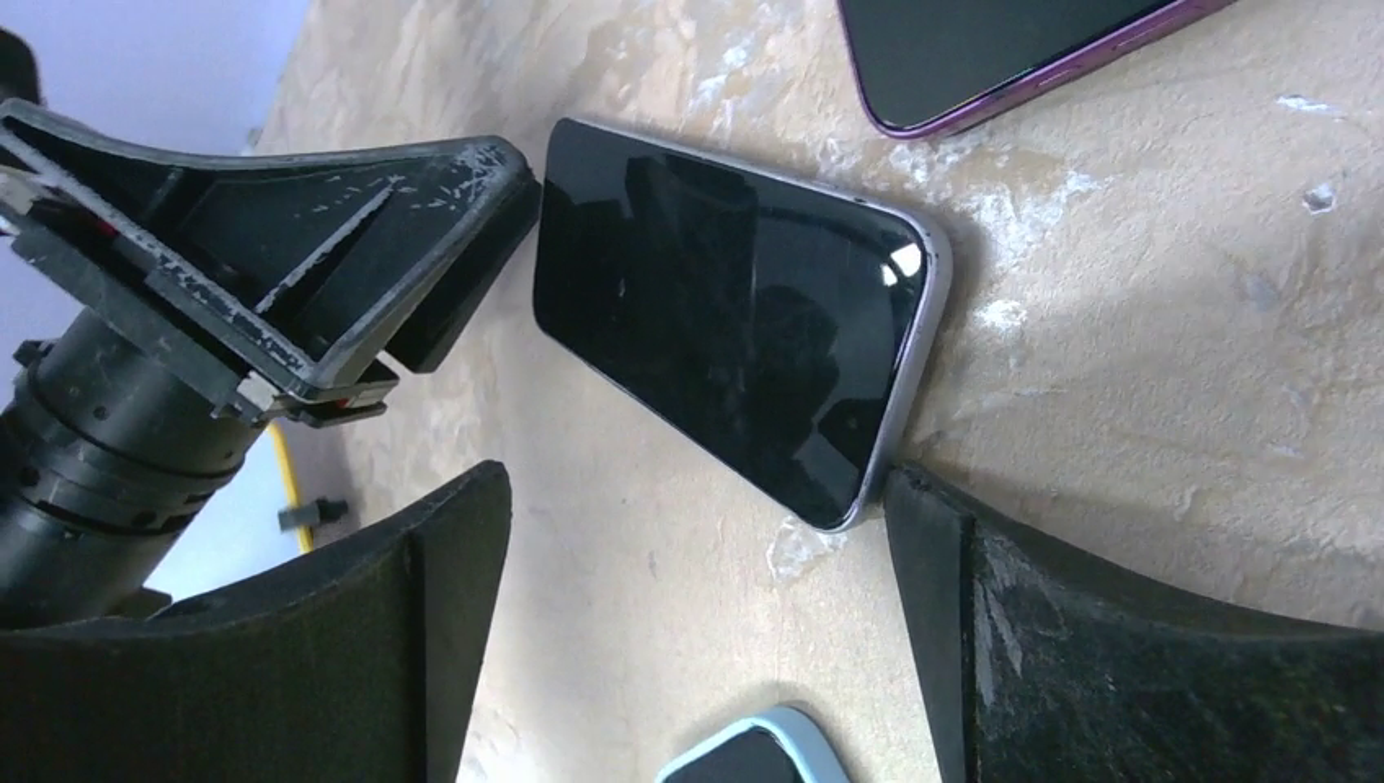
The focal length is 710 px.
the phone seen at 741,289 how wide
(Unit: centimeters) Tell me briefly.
About 6.7 cm, judging by the image.
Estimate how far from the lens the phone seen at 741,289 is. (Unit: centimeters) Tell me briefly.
Roughly 16.3 cm.
